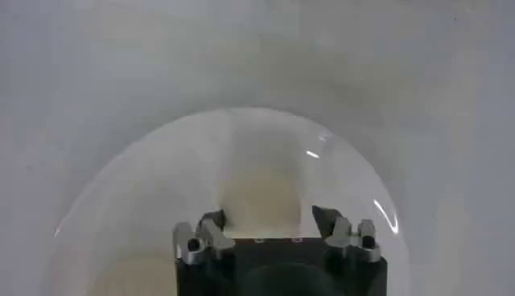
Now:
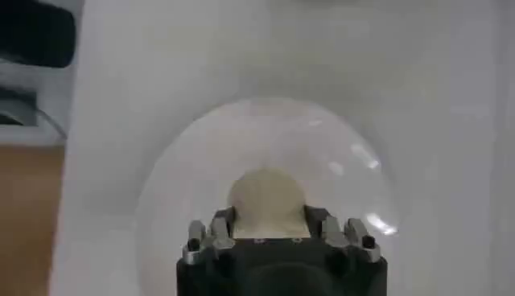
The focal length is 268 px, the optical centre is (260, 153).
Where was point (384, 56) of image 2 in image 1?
[409, 67]
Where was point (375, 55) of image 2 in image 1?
[398, 66]
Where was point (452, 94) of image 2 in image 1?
[492, 118]
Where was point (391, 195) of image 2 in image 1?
[408, 247]
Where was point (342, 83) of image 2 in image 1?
[354, 100]
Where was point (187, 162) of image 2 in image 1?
[140, 205]
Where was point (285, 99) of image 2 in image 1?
[277, 121]
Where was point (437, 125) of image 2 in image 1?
[470, 157]
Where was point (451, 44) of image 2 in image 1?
[495, 54]
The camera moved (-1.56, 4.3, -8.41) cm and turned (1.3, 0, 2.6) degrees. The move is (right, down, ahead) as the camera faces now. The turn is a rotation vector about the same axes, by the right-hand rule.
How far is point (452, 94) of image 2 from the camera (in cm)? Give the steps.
Match in image 1: (492, 118)
Lens distortion: small
With the camera's turn undone = (492, 118) rotated by (-1.3, 0, -2.6) degrees = (490, 114)
Parallax in x = 490 − 452 = 38 px
Pixels from centre = 490 − 260 = 230 px
Depth = (focal length × move right − pixels from centre × move ahead) ÷ parallax = (268 × (-1.56) − 230 × (-8.41)) ÷ 38 = (-418.08 − (-1934.3)) ÷ 38 = 1516.22 ÷ 38 = 39.9 cm
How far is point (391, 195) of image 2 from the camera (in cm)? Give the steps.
Match in image 1: (408, 247)
Lens distortion: small
With the camera's turn undone = (408, 247) rotated by (-1.3, 0, -2.6) degrees = (413, 247)
Parallax in y = 247 − 195 = 52 px
Pixels from centre = 247 − 153 = 94 px
Depth = (focal length × move down − pixels from centre × move ahead) ÷ parallax = (268 × 4.3 − 94 × (-8.41)) ÷ 52 = (1152.4 − (-790.54)) ÷ 52 = 1942.94 ÷ 52 = 37.4 cm
